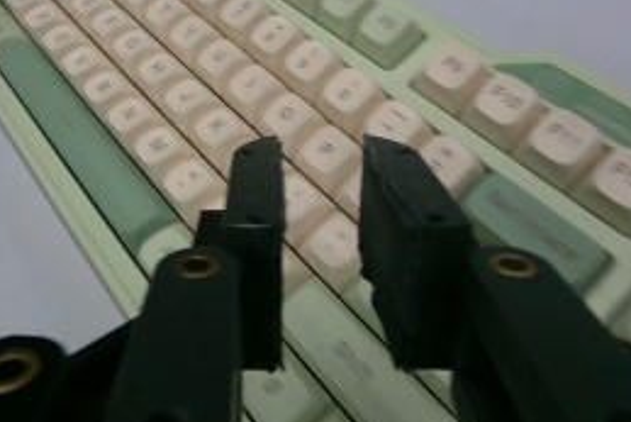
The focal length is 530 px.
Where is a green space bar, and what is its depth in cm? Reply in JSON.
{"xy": [137, 213], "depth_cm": 16.5}
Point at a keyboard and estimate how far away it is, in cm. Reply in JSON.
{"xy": [162, 32], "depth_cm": 20.9}
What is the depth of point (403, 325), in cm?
7.9
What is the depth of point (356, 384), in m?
0.13
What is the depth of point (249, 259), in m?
0.08
